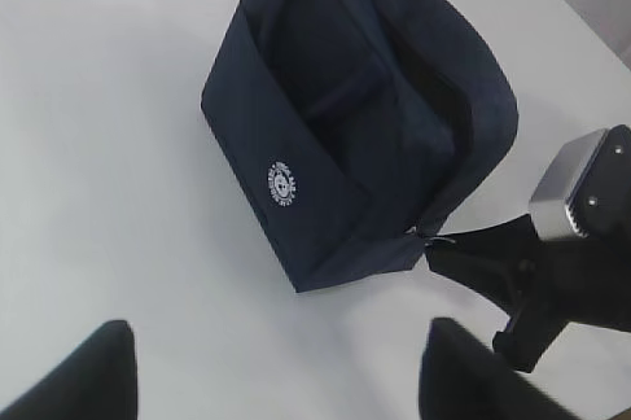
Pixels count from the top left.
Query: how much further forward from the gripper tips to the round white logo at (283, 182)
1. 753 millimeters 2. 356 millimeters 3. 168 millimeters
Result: 2. 356 millimeters
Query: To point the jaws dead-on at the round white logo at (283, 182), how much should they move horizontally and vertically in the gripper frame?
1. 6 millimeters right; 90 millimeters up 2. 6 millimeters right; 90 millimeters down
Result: 2. 6 millimeters right; 90 millimeters down
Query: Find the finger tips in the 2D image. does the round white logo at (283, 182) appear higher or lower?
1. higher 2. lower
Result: 1. higher
